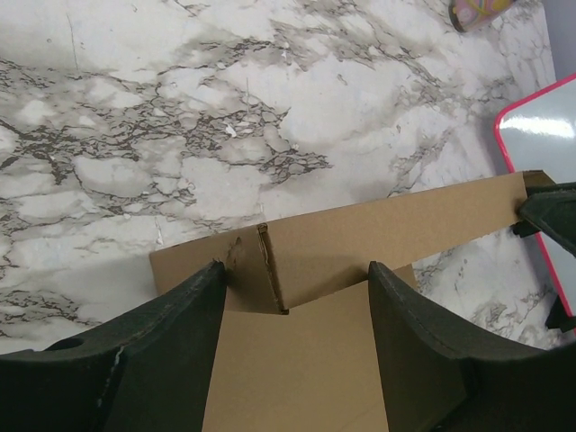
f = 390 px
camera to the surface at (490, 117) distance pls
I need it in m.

0.495

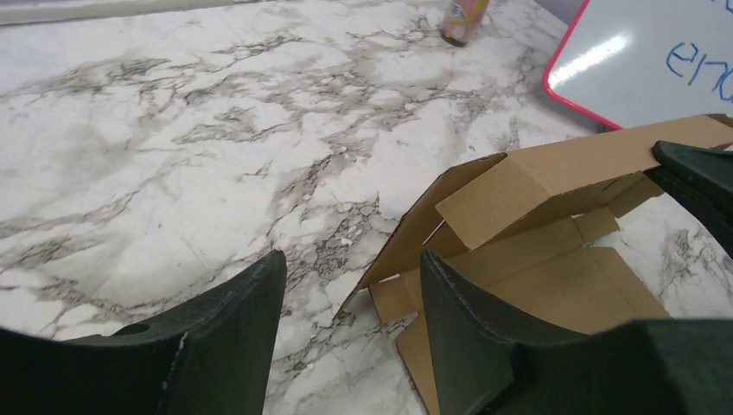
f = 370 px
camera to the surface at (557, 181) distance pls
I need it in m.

0.158

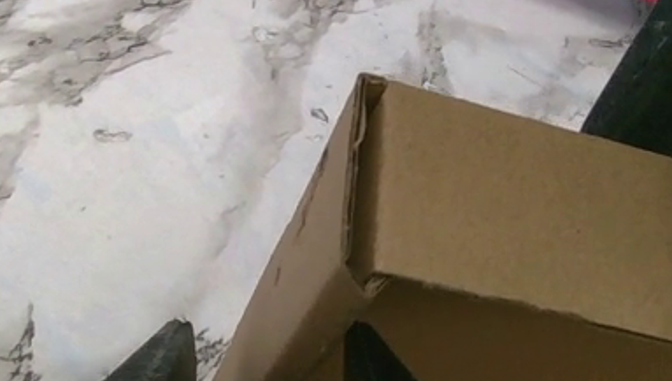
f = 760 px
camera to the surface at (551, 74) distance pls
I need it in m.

0.357

